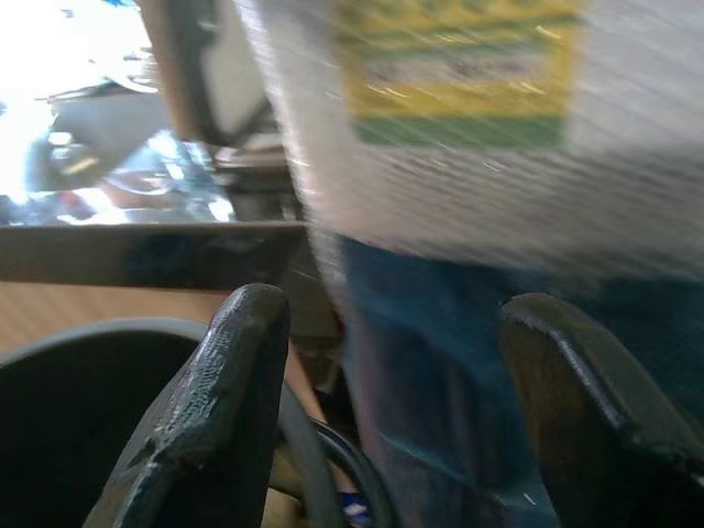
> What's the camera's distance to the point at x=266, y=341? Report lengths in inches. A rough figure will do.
3 inches
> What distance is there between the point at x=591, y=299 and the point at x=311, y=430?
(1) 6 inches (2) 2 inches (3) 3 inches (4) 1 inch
1
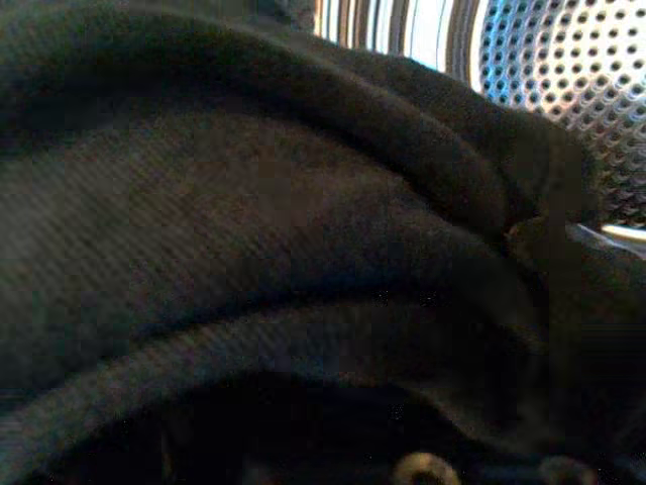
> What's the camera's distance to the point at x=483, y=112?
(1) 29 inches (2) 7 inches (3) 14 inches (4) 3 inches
4
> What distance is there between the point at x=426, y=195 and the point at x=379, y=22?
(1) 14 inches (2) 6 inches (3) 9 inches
1
